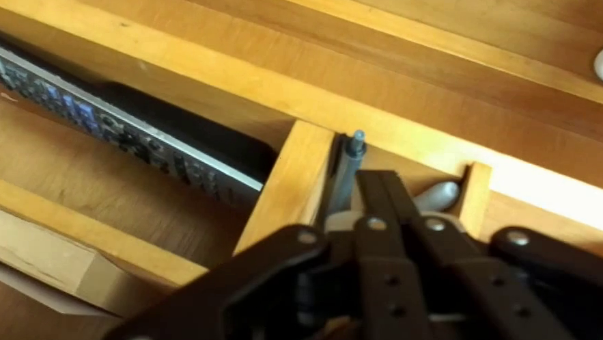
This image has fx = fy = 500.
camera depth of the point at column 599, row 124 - 37 centimeters.
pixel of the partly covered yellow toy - Can't see any partly covered yellow toy.
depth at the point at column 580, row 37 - 33 centimeters.
